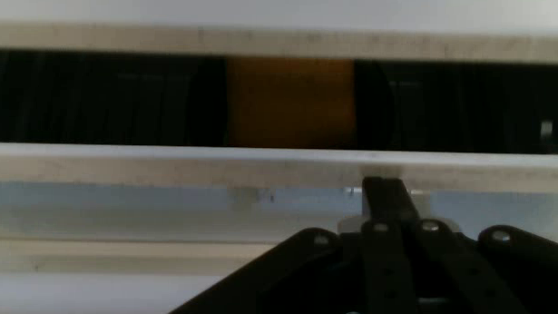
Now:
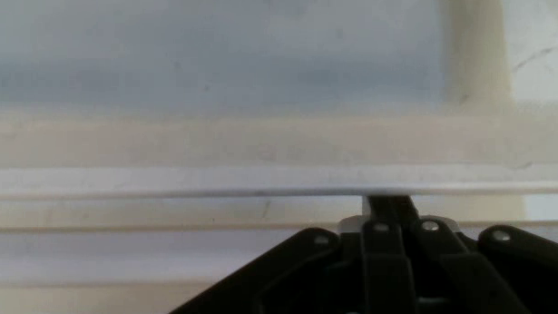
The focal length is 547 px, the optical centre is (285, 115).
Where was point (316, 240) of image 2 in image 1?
on the gripper
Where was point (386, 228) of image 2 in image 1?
on the gripper
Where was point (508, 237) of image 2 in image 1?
on the gripper
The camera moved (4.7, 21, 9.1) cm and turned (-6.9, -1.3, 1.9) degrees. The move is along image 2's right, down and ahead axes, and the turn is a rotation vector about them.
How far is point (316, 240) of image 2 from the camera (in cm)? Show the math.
Same point in image 1: it moves with the camera, so can't triangulate
Depth: about 13.1 cm
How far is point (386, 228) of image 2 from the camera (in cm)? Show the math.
Same point in image 1: it moves with the camera, so can't triangulate
Depth: about 13.6 cm
